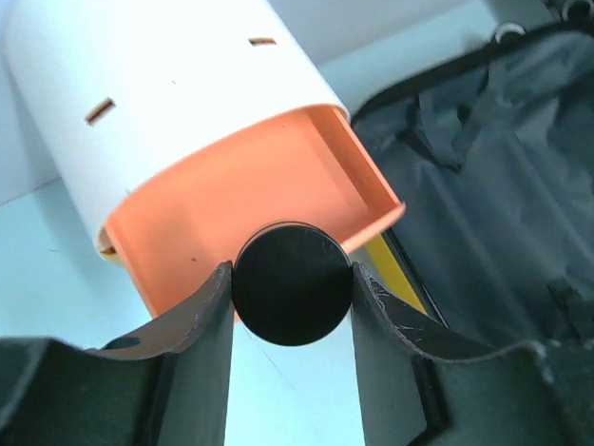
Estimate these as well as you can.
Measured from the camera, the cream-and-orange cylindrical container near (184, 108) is twenty-two centimetres away.
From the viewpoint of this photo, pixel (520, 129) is fifty-four centimetres away.
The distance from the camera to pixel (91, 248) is forty-four centimetres.
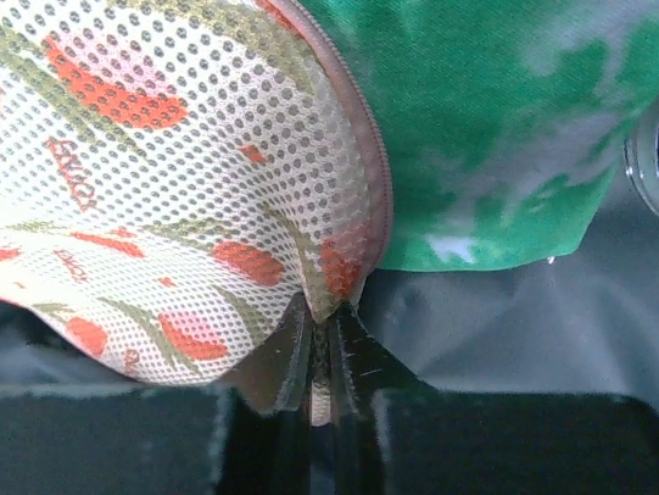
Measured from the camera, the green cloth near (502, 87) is eleven centimetres away.
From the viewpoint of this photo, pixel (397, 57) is eleven centimetres away.
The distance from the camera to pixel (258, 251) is fifteen centimetres.
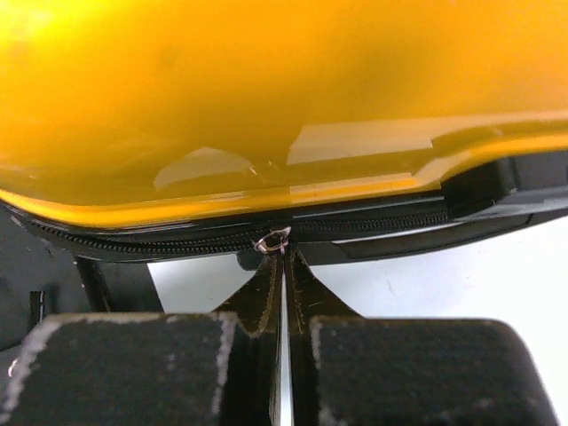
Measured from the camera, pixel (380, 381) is three centimetres away.
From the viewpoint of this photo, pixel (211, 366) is three centimetres away.
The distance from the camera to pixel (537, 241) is twenty-nine centimetres.
